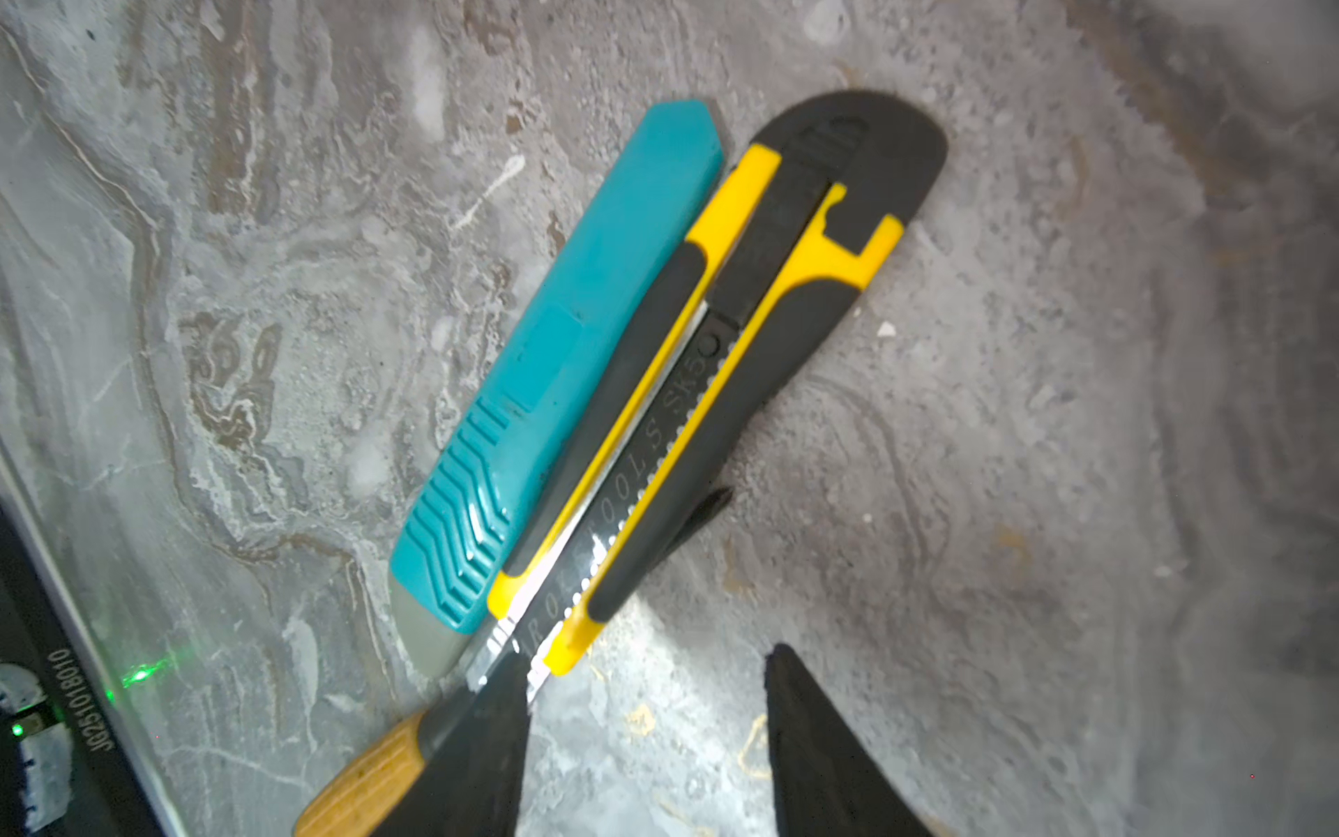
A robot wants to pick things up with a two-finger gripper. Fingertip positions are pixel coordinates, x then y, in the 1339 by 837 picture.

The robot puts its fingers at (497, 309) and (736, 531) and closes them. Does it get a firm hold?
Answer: Yes

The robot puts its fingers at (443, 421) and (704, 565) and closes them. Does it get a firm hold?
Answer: Yes

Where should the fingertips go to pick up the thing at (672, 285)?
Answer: [[491, 317], [742, 525]]

